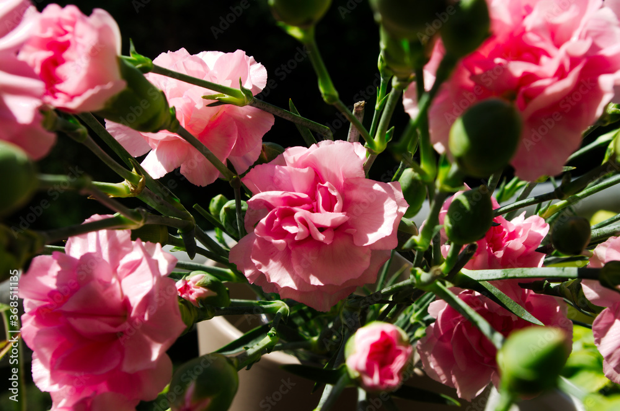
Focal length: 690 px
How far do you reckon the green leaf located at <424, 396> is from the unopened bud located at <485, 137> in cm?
9.1 cm

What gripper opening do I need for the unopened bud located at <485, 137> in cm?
1.5 cm

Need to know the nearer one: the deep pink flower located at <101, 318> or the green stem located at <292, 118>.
the deep pink flower

